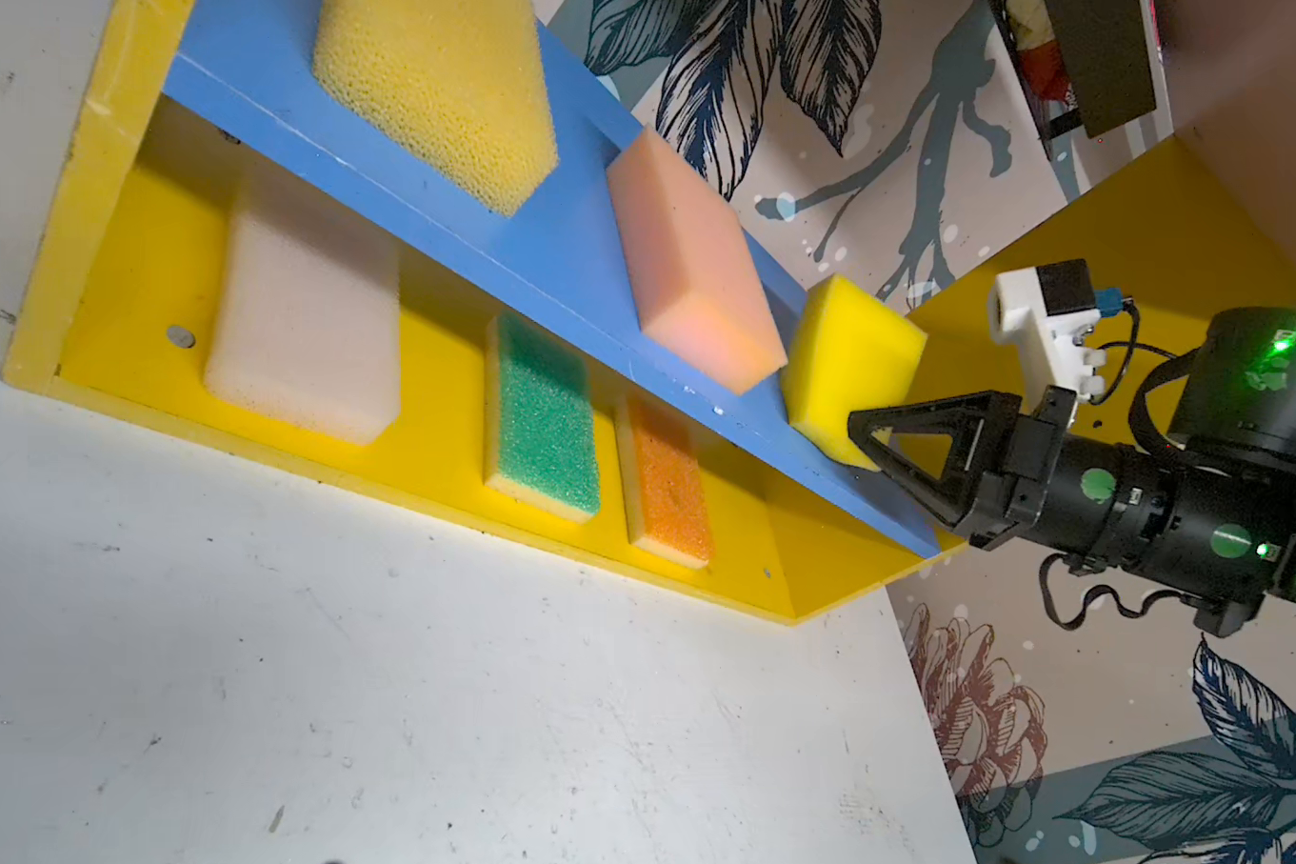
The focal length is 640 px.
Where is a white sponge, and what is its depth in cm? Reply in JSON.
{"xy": [302, 362], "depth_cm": 26.7}
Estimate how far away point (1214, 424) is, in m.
0.303
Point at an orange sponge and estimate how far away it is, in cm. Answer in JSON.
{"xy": [702, 307], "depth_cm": 26.6}
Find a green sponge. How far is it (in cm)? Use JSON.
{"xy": [537, 430], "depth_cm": 37.3}
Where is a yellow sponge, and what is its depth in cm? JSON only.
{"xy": [429, 45], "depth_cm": 18.9}
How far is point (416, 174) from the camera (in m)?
0.201
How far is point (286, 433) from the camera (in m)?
0.276
